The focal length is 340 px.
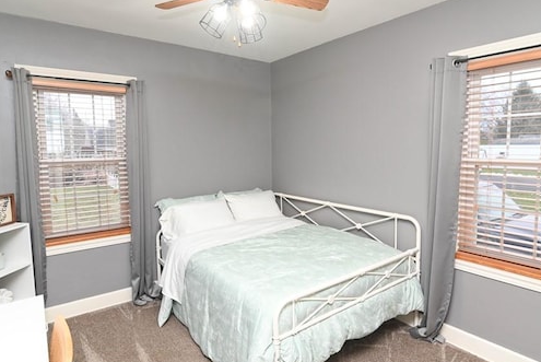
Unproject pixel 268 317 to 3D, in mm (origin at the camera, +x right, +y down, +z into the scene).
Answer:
(-10, 702, 1776)

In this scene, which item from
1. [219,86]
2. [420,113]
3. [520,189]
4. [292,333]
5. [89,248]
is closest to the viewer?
[292,333]

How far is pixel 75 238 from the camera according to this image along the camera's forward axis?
2979 mm

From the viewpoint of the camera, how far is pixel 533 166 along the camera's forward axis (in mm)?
2056

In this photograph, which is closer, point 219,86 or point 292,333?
point 292,333

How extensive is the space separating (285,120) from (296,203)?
94 cm

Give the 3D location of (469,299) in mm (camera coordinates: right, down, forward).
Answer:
(1392, 823, 2376)

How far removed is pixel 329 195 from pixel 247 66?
1731mm

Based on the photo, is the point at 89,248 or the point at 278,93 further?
the point at 278,93

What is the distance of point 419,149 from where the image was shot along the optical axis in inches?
102

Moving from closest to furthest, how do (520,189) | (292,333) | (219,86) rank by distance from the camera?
1. (292,333)
2. (520,189)
3. (219,86)

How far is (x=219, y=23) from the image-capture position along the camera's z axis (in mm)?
2762

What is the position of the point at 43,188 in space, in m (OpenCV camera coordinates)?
(-1.86, 0.06, 2.84)

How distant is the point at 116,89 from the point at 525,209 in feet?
10.6

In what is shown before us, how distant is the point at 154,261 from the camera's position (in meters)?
3.23

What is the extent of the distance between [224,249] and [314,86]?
6.14ft

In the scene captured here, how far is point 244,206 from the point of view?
345cm

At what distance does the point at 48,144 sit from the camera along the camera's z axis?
2845 mm

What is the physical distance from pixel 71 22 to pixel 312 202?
2.65 m

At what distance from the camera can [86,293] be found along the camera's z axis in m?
3.05

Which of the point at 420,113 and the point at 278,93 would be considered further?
the point at 278,93

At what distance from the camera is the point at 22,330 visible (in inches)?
41.1

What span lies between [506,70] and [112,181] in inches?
127
